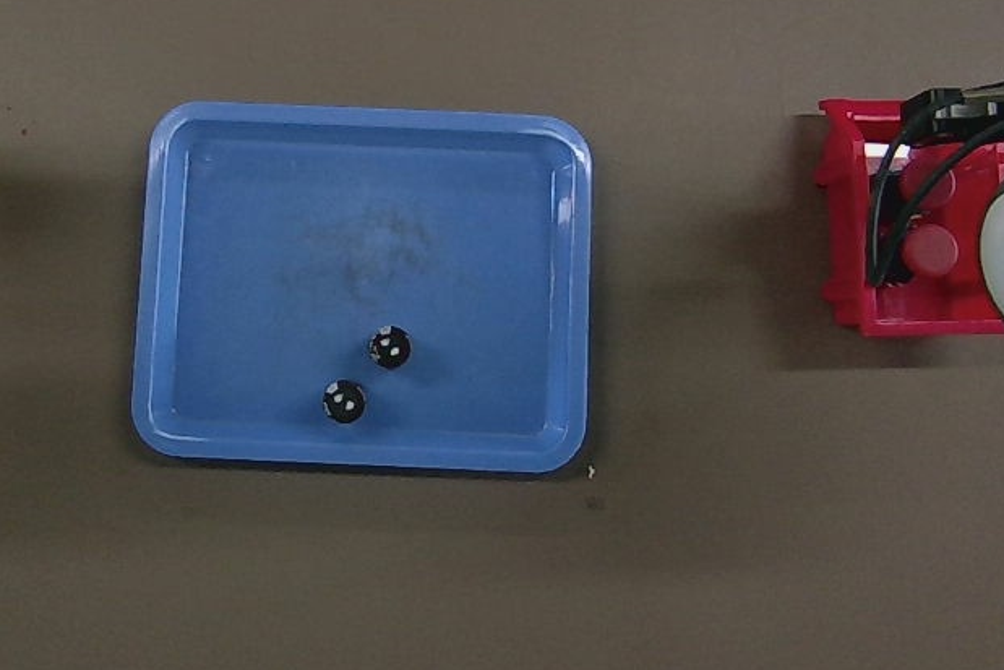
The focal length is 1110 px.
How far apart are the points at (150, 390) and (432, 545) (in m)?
0.24
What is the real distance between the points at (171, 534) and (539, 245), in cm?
35.3
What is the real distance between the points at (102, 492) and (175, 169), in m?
0.25
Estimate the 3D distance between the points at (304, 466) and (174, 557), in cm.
11.9
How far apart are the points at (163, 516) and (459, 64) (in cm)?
41.6
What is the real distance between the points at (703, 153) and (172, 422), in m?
0.46
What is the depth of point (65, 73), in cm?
87.6
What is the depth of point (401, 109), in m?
0.85
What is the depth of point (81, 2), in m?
0.88
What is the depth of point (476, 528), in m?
0.83
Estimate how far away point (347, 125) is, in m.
0.84
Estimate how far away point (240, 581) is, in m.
0.83
